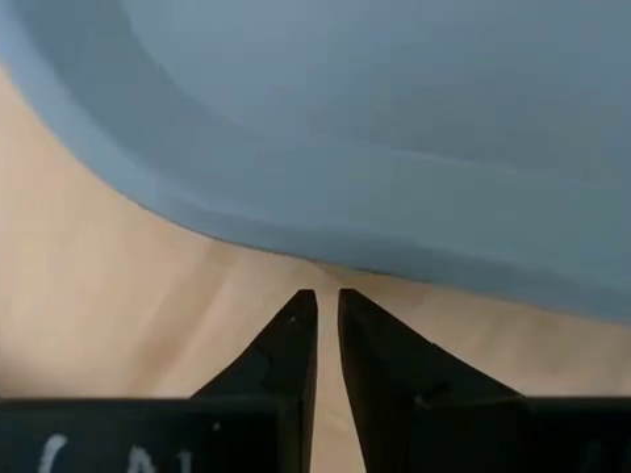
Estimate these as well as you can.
> Camera-to-point <329, 168> range, in cm? Use a full sentence.
Along the camera's viewing axis, point <329, 168> is 10.8 cm out.
> What distance is point <626, 93> from the camera at, in cm? Use a full sentence.
From the lens, point <626, 93> is about 9.6 cm away.
> Point <272, 120>: more than 20 cm from the lens or not?
No
> Can you tell how far point <214, 270> is from the camera, in cm? Use a full sentence.
In this image, the depth of point <214, 270> is roughly 12.4 cm.
> How far back from the lens is point <189, 76>, in cm? Use a full sentence.
Point <189, 76> sits 10.7 cm from the camera.
> What's the distance to point <561, 50> from the camera position, in cm? Use a full sentence.
Relative to the camera, point <561, 50> sits at a depth of 9.5 cm.
> Could you estimate how far point <327, 323> is from the camera, in cm? Use a full sentence.
Along the camera's viewing axis, point <327, 323> is 12.6 cm out.
